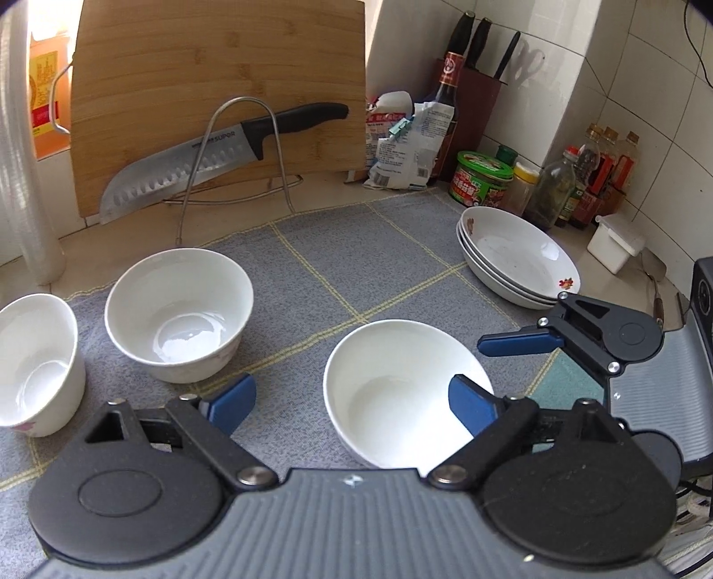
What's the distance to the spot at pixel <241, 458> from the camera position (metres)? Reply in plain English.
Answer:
The z-distance from the camera to the spot at pixel <241, 458> is 0.066 m.
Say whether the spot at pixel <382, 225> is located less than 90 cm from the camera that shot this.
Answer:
Yep
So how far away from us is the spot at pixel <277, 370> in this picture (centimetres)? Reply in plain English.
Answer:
Along the camera's viewing axis, the spot at pixel <277, 370> is 24.3 cm out.
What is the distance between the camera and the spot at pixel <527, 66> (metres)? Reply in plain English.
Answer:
From the viewpoint of this photo, the spot at pixel <527, 66> is 0.447 m away.
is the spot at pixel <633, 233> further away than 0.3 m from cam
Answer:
Yep
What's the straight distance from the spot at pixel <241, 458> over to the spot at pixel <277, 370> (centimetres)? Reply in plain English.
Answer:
The distance separating the spot at pixel <241, 458> and the spot at pixel <277, 370> is roughly 18.1 cm.
